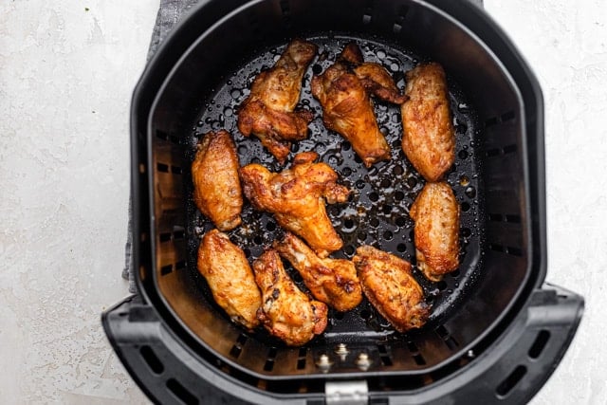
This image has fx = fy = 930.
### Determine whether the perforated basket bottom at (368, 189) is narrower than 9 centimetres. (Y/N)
N.

